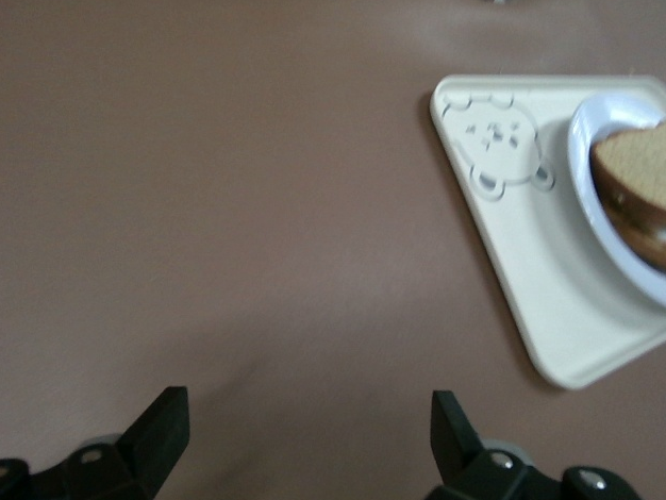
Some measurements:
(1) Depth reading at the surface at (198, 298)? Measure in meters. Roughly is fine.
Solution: approx. 0.23 m
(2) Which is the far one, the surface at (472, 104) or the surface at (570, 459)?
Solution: the surface at (472, 104)
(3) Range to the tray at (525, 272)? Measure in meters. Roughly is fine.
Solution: approx. 0.33 m
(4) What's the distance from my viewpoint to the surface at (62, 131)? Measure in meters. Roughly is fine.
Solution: approx. 0.23 m
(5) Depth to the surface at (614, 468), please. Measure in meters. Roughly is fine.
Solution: approx. 0.30 m
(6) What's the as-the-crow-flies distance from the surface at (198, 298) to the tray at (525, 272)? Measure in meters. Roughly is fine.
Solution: approx. 0.25 m
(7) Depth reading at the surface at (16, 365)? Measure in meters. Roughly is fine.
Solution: approx. 0.19 m
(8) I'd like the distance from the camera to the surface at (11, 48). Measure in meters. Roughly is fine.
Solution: approx. 0.24 m
